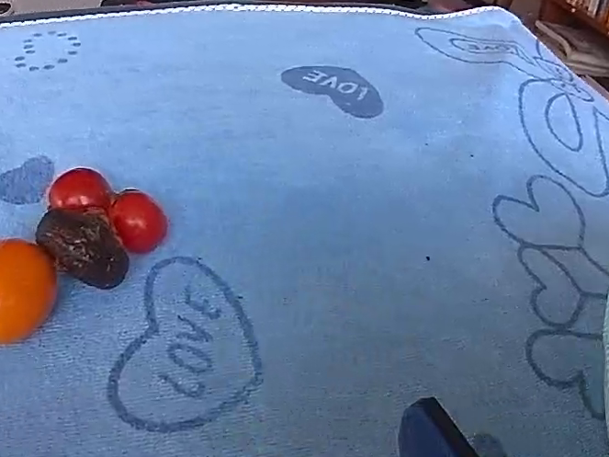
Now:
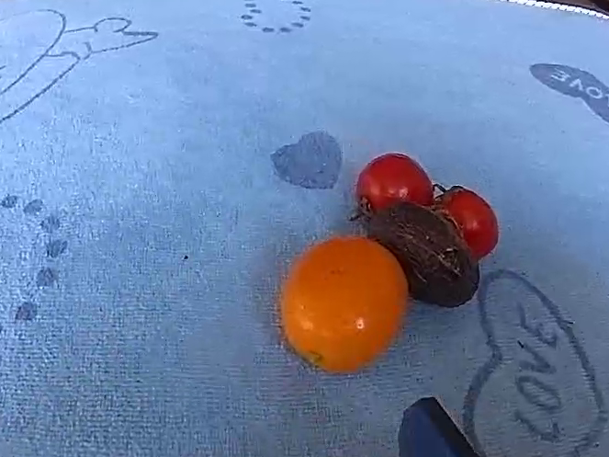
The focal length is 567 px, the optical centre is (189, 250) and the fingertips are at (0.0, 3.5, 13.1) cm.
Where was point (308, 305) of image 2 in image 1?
out of view
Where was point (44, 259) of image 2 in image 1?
out of view
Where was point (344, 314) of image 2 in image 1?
out of view
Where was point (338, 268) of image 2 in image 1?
out of view
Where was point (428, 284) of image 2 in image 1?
[69, 271]
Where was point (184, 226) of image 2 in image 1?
out of view
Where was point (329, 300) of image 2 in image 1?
out of view
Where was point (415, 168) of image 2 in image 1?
[98, 179]
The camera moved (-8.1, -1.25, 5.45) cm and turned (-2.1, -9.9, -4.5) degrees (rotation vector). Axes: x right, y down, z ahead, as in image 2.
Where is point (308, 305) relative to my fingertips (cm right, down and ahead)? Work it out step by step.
In image 1: out of view, so can't triangulate
Depth by eye ≈ 15.5 cm
Right of the camera = (x - centre x) × depth / focal length = (308 - 189) × 15.5 / 567 = 3.3 cm
Down from the camera = (y - centre y) × depth / focal length = (305 - 250) × 15.5 / 567 = 1.5 cm
From the fingertips = (right, down, depth) - fingertips = (3.3, 1.5, 15.5) - (0.0, 3.5, 13.1) = (3.3, -2.0, 2.4) cm
If I closed now, would that point be between the fingertips? no
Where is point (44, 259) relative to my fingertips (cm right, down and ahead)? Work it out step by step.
In image 1: out of view, so can't triangulate
Depth by eye ≈ 19.4 cm
Right of the camera = (x - centre x) × depth / focal length = (44 - 189) × 19.4 / 567 = -5.0 cm
Down from the camera = (y - centre y) × depth / focal length = (259 - 250) × 19.4 / 567 = 0.3 cm
From the fingertips = (right, down, depth) - fingertips = (-5.0, 0.3, 19.4) - (0.0, 3.5, 13.1) = (-5.0, -3.2, 6.3) cm
If I closed now, would that point be between the fingertips? no
